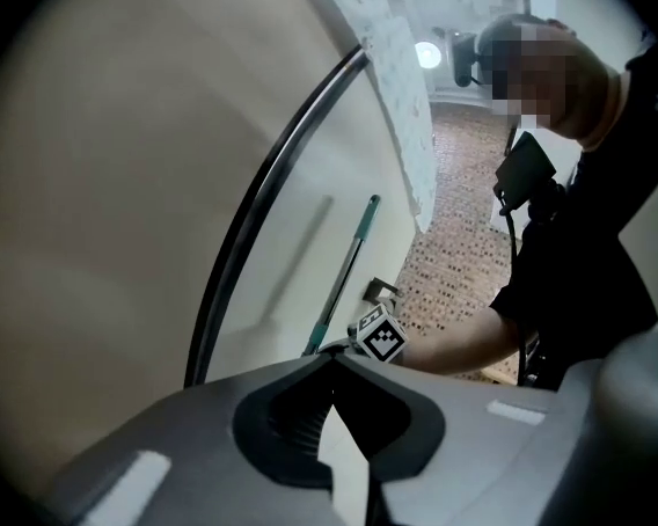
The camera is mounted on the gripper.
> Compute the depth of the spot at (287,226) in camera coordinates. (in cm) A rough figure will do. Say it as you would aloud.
twenty-eight centimetres
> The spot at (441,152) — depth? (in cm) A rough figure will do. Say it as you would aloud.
two hundred seventy-nine centimetres
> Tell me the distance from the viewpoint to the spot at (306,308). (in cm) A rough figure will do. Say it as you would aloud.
thirty-eight centimetres
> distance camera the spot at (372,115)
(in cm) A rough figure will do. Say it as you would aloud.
thirty-five centimetres
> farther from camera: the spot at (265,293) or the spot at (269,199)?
the spot at (265,293)
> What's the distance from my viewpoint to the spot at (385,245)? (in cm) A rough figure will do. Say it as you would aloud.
sixty-four centimetres
